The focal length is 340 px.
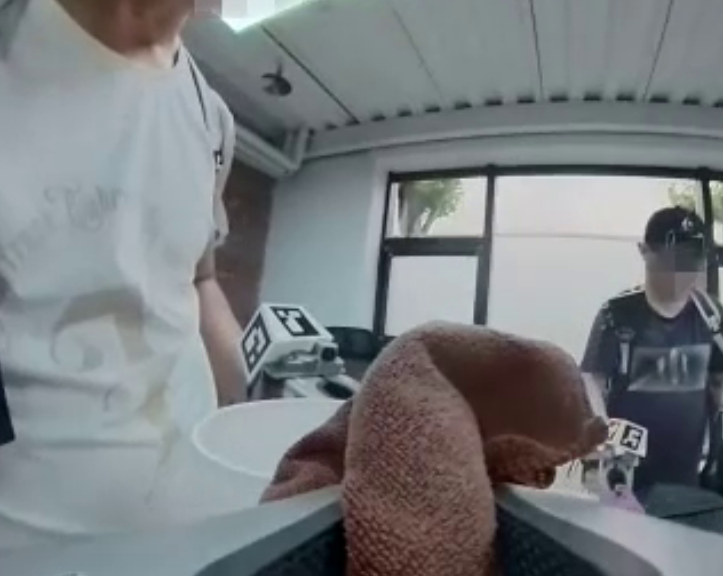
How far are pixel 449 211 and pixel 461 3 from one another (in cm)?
159.4

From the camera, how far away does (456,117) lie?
2.474 metres

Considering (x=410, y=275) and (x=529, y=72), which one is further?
(x=410, y=275)

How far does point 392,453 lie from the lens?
0.273 feet

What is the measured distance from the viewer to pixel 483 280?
2568mm

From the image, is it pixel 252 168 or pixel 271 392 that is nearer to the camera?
pixel 271 392

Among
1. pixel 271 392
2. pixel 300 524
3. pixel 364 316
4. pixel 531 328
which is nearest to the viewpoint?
pixel 300 524

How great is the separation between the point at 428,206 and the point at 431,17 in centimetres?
152.7

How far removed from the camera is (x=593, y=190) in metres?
2.270

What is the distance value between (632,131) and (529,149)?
77.0cm

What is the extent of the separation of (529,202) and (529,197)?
0.130 ft

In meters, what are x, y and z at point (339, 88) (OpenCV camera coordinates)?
(-0.202, -1.504, 2.473)

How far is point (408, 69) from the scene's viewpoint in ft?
7.052

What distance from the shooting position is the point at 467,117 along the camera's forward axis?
95.62 inches

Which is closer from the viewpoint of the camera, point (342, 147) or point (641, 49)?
point (641, 49)

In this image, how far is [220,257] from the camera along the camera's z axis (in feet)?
9.988

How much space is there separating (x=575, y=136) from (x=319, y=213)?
221.5 centimetres

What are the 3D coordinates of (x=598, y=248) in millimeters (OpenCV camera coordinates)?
(1744, -333, 2199)

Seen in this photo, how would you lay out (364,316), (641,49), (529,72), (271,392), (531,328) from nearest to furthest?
(271,392), (641,49), (529,72), (531,328), (364,316)

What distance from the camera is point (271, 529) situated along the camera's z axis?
72 millimetres

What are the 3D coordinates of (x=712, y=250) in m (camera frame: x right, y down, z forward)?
(2.463, -0.335, 1.700)

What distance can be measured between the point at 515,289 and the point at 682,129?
1694 millimetres

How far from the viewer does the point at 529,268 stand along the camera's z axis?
7.975ft
